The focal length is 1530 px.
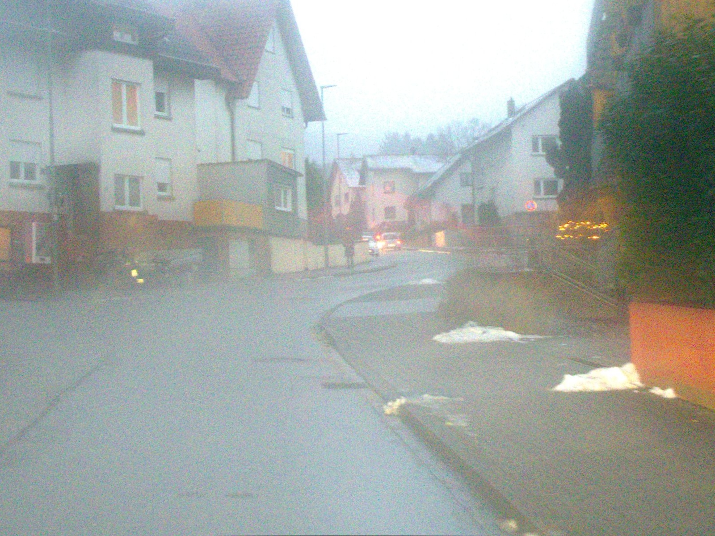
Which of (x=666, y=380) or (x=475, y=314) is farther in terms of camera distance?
(x=475, y=314)

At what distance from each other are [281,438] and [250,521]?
3828 millimetres

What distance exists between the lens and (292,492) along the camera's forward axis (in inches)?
371

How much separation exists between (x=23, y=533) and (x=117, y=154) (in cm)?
4168

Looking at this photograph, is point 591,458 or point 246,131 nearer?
point 591,458

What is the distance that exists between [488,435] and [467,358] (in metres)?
7.79

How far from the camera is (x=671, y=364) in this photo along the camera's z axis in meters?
13.2

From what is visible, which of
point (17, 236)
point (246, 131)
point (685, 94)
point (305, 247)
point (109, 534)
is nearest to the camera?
point (109, 534)

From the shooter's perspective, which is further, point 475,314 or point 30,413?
point 475,314

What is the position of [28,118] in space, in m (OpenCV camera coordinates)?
(-10.22, -4.62, 47.48)

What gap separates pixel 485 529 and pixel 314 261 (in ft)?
180

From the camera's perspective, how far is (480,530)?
8.15 m

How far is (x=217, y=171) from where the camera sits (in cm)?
6014

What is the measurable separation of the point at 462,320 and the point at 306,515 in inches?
678

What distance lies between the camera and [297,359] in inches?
792

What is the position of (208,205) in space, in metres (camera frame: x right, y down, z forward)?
(-5.39, -2.27, 55.52)

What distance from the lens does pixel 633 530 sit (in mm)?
7602

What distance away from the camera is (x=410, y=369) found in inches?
709

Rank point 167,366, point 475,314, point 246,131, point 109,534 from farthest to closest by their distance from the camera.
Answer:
point 246,131
point 475,314
point 167,366
point 109,534

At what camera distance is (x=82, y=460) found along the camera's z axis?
1094 cm

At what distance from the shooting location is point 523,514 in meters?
8.32

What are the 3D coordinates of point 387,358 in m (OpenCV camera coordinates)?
(0.40, 1.20, 20.26)

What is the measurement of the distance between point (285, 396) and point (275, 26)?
55156 millimetres
